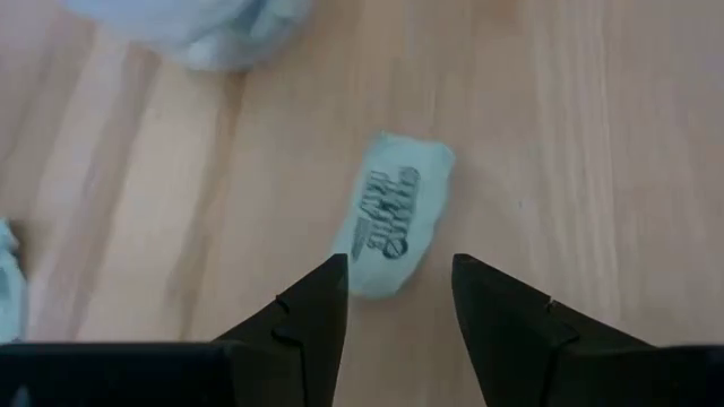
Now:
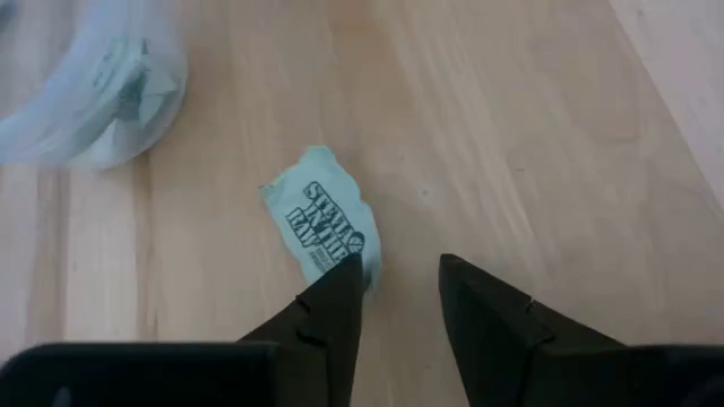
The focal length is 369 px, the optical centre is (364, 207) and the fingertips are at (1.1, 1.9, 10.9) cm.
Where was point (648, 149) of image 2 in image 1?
out of view
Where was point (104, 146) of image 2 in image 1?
[204, 48]
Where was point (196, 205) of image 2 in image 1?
[281, 137]
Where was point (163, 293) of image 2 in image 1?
[222, 214]
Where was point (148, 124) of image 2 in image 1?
[256, 42]
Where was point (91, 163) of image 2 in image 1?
[184, 60]
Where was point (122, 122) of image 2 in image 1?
[231, 31]
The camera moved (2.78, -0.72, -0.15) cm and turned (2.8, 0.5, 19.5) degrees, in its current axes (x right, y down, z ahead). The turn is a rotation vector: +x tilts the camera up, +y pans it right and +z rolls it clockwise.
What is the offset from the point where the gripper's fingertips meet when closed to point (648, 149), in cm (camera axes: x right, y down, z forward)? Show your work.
Match in image 1: out of view, so can't triangulate
Estimated depth: about 10.7 cm
Right of the camera = (x - centre x) * depth / focal length = (648 - 364) * 10.7 / 369 = 8.2 cm
Down from the camera = (y - centre y) * depth / focal length = (149 - 207) * 10.7 / 369 = -1.7 cm
Offset = (right, down, depth) - fingertips = (8.2, -1.7, 10.7) - (1.1, 1.9, 10.9) = (7.1, -3.6, -0.2) cm
Would closing now pinch that exact spot? no
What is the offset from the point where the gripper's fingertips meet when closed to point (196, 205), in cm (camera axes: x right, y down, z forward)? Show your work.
Match in image 1: (281, 137)
Lens distortion: small
Without the rotation = (281, 137) rotated by (-2.8, -0.5, -19.5) degrees = (263, 187)
Parallax in x = 263 - 196 = 67 px
Pixels from centre = 263 - 364 = -101 px
Depth = (focal length * move right - pixels from centre * move ahead) / parallax = (369 * 2.78 - (-101) * (-0.15)) / 67 = (1025.82 - 15.15) / 67 = 1010.67 / 67 = 15.1 cm
Right of the camera = (x - centre x) * depth / focal length = (196 - 364) * 15.1 / 369 = -6.9 cm
Down from the camera = (y - centre y) * depth / focal length = (205 - 207) * 15.1 / 369 = -0.1 cm
Offset = (right, down, depth) - fingertips = (-6.9, -0.1, 15.1) - (1.1, 1.9, 10.9) = (-8.0, -2.0, 4.2) cm
Would closing now pinch that exact spot? no
